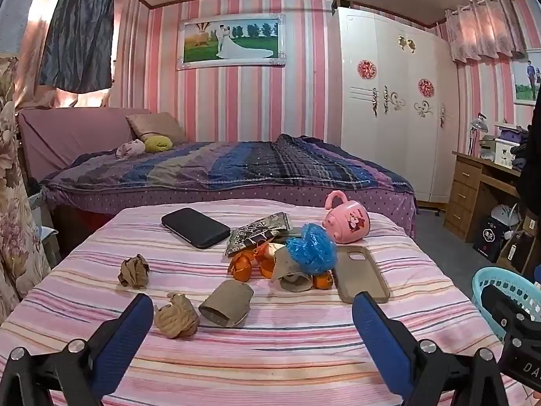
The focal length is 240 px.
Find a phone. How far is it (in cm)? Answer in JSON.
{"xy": [194, 227], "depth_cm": 47.9}
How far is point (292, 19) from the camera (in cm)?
215.1
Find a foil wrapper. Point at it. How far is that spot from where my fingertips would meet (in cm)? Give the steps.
Where the fingertips would meet: pixel (250, 291), depth ~ 13.1 cm
Foil wrapper: pixel (257, 233), depth ~ 40.1 cm
Ahead = object depth - fingertip depth = 40.1 - 13.1 = 27.0 cm
Right of the fingertips ~ 1.1 cm
Down from the fingertips ~ -2.5 cm
Total distance = sqrt(ahead**2 + right**2 + down**2) = sqrt(27.0**2 + 1.1**2 + (-2.5)**2) = 27.1 cm
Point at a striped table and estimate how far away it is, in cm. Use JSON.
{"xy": [251, 391], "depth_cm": 18.4}
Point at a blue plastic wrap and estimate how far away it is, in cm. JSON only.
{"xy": [311, 249], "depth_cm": 28.7}
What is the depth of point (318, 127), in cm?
270.3
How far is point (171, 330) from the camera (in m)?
0.232
